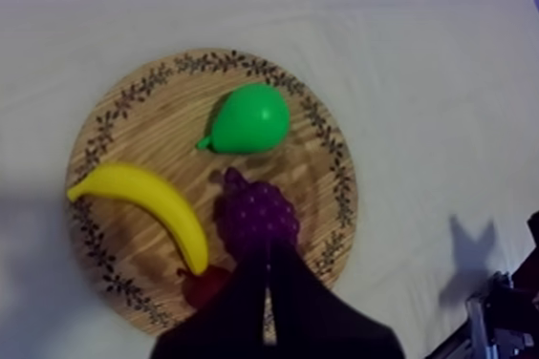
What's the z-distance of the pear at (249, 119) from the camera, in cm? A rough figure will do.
Roughly 37 centimetres.
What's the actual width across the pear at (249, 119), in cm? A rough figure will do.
Looks like 8 centimetres.
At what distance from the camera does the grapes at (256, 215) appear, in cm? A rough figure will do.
Estimated at 36 centimetres.
